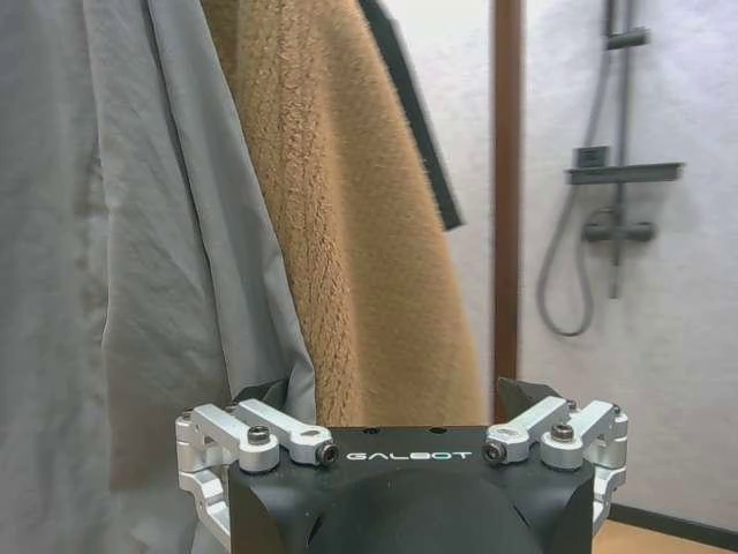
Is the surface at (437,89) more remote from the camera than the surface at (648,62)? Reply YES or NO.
YES.

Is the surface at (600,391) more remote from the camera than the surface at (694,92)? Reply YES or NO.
YES.

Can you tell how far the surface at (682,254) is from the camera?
Roughly 106.4 cm.

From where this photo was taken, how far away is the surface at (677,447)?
Roughly 112.5 cm.

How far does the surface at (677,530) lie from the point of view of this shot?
Roughly 115.3 cm.

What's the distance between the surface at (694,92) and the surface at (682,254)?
Roughly 41.0 cm.

